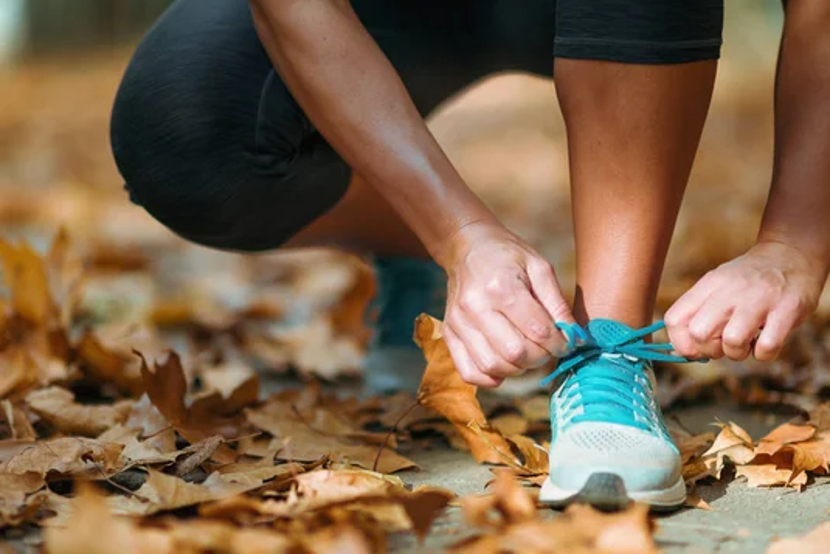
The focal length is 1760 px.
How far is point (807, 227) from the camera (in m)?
1.43
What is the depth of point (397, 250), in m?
1.79
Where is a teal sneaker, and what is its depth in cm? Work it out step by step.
Pixel: (610, 422)
Edge pixels: (605, 320), (615, 508)
Size in the image = √((615 − 605)² + (508 − 320)²) = 188 px
Real size ≈ 14.0 cm
Distance from the camera = focal length × real size ÷ size in the image = 1760 × 14.0 ÷ 188 = 131.1 cm
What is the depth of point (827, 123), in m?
1.45
